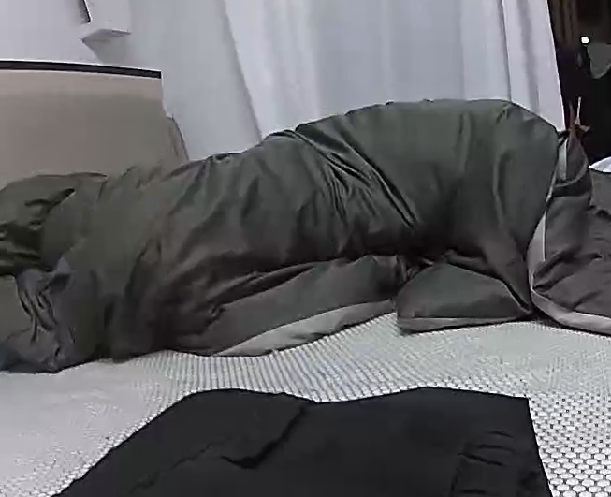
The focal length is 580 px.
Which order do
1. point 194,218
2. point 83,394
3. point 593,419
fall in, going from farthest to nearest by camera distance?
point 194,218, point 83,394, point 593,419

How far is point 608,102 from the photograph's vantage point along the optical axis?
3.43 meters

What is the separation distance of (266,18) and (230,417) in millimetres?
2046

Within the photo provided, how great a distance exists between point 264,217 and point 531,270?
1.305 feet

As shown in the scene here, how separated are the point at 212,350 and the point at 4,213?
54.2cm

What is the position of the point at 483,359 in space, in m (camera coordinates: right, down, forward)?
(0.196, 0.120, 0.611)

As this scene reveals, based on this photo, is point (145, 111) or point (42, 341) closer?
point (42, 341)

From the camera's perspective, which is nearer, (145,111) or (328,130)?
(328,130)

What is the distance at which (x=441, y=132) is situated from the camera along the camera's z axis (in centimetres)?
91.7

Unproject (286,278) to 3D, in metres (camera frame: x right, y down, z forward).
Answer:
(-0.028, 0.045, 0.875)

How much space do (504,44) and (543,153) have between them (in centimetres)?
122.5

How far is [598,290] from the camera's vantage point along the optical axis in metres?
0.68

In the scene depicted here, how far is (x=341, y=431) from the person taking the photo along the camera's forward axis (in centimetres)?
38.2

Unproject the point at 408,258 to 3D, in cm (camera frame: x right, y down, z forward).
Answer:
(16.5, 1.5, 93.0)

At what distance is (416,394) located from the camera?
436mm

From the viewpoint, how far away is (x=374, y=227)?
910 millimetres

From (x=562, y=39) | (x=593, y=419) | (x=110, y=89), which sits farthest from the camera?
(x=562, y=39)

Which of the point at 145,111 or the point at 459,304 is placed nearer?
the point at 459,304

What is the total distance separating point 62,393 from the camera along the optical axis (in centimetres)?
71.7

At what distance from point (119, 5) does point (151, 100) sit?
1.553 ft

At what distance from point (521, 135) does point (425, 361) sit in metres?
0.41

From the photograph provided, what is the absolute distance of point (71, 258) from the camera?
912 mm

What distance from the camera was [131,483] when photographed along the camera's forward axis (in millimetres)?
342
